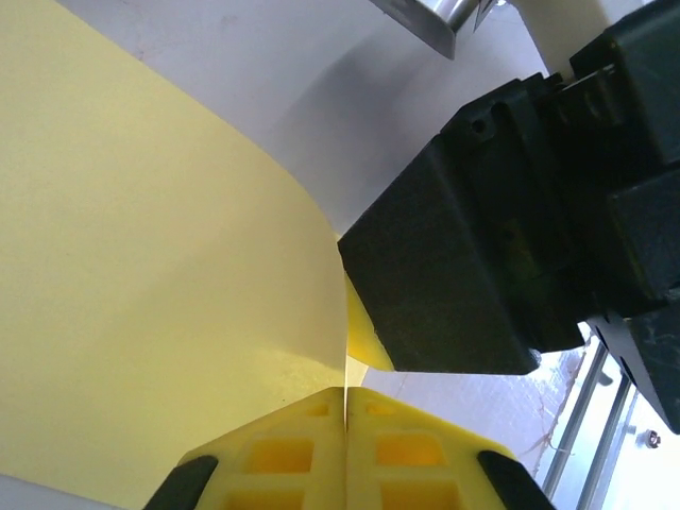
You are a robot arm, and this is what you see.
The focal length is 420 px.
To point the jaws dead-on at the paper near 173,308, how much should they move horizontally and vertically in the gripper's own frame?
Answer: Left by 50 mm, up by 6 mm.
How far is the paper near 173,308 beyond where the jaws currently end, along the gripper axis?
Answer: 32 mm.
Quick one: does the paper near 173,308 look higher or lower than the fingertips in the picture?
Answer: Higher.
